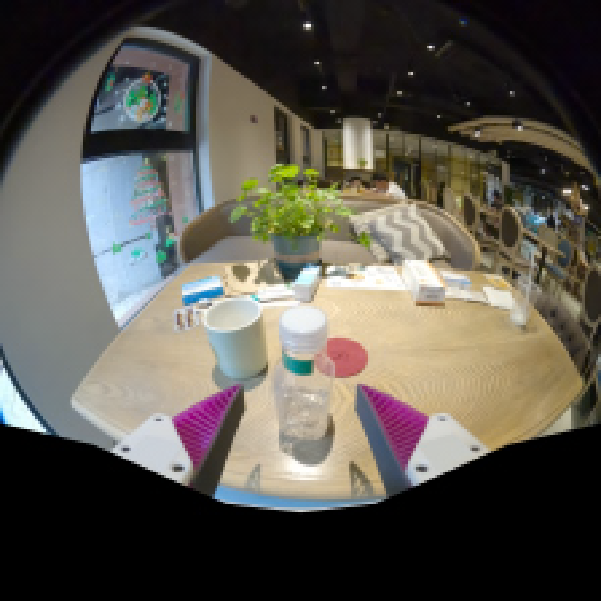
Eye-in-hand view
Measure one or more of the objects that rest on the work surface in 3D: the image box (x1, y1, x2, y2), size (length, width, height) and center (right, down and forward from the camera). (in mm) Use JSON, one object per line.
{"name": "clear plastic bottle", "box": [274, 306, 335, 440], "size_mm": [52, 45, 163], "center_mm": [5, 89, 221]}

